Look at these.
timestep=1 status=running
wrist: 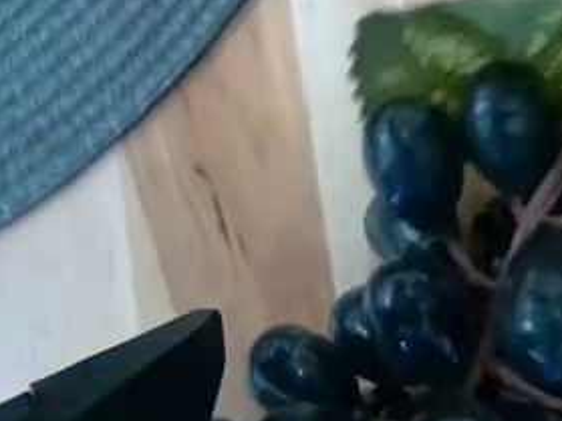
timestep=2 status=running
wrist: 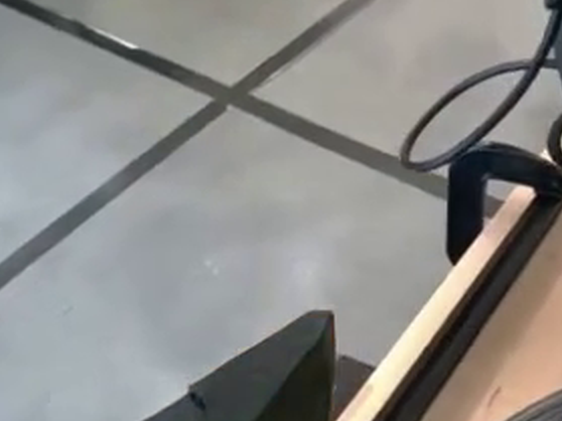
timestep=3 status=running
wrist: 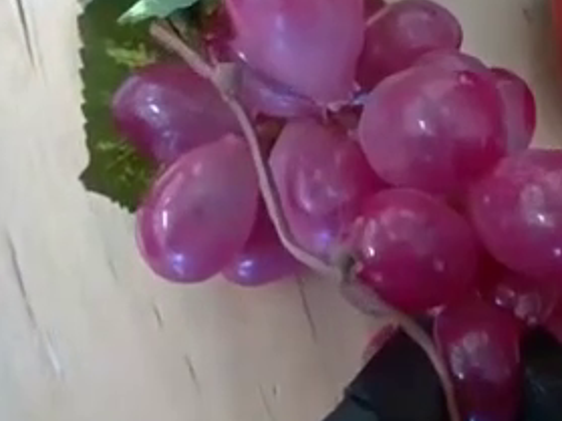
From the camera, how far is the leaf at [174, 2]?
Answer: approximately 111 millimetres
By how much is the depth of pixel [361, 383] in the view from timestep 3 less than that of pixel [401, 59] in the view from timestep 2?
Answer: 2062 millimetres
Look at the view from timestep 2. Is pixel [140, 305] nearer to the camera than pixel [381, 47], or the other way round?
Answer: pixel [140, 305]
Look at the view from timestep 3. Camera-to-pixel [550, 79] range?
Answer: approximately 131 millimetres
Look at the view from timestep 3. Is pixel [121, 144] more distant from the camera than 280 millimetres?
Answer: no
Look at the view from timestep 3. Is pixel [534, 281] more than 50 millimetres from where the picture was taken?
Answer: yes
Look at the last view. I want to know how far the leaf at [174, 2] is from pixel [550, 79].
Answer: approximately 76 millimetres
